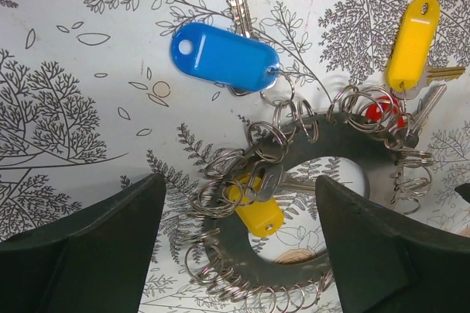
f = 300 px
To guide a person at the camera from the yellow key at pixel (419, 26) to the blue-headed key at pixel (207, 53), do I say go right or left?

left

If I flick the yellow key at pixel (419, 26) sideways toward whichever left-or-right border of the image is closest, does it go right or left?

right

